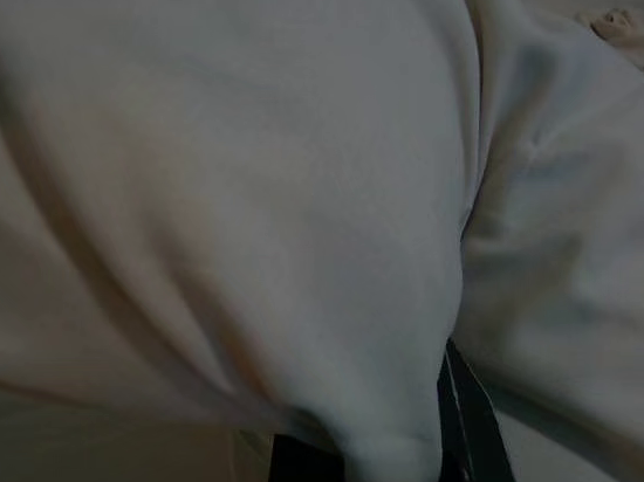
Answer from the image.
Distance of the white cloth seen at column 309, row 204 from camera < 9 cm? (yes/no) yes
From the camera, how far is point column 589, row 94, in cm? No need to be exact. about 11 cm
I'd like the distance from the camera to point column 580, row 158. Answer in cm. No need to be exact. about 11 cm
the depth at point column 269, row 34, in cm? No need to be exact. about 7 cm
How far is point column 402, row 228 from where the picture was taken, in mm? about 66 mm
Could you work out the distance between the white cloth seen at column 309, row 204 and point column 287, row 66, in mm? about 21 mm
